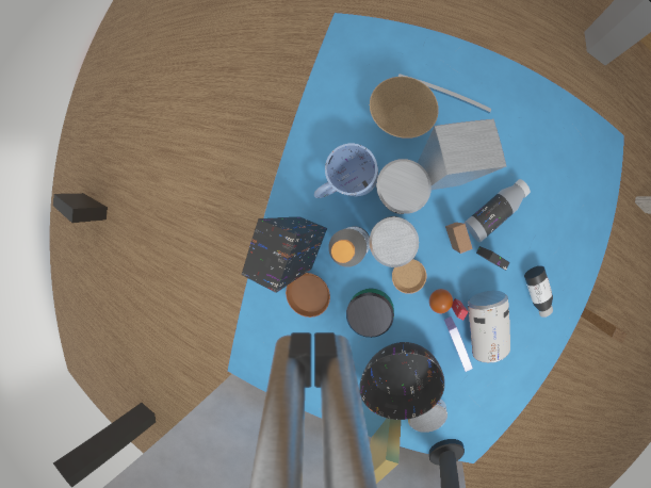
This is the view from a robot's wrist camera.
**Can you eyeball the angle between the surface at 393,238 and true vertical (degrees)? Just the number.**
90

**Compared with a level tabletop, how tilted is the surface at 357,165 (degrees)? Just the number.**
0

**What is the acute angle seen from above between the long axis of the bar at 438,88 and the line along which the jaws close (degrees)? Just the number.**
20

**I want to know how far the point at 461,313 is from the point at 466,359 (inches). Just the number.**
3.7

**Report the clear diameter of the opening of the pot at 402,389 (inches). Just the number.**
6.0

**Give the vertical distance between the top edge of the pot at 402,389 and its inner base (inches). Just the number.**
2.5

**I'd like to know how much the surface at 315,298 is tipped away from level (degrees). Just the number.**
0

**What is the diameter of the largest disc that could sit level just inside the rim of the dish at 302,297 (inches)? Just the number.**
3.3

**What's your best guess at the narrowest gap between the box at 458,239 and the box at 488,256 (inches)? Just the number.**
1.1

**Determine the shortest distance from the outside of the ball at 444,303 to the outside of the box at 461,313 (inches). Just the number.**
0.3

